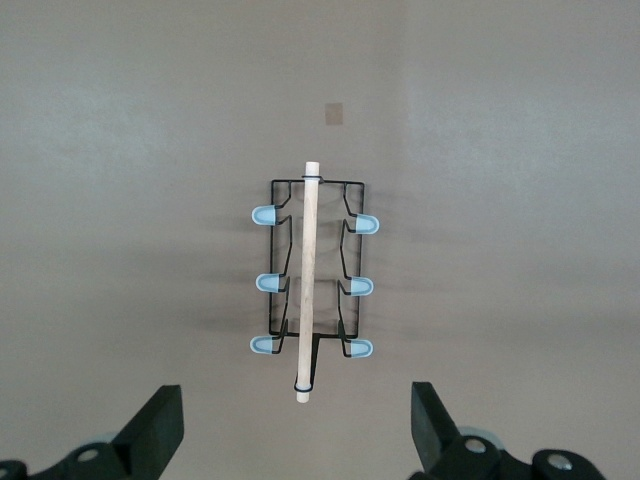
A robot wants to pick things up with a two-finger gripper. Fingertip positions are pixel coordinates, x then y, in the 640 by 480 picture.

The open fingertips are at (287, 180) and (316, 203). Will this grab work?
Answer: No

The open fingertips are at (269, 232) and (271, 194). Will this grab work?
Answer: Yes

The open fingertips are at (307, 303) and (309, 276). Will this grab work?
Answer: No

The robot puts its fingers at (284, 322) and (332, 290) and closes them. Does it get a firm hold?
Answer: Yes

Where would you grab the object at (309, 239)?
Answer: [[293, 279], [323, 280]]

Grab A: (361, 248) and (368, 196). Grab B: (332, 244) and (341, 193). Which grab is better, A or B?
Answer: A

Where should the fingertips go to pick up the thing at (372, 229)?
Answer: [[359, 240], [363, 203]]

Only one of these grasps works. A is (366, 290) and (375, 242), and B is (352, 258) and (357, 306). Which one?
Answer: B

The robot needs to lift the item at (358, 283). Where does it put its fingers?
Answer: [[361, 305], [364, 260]]

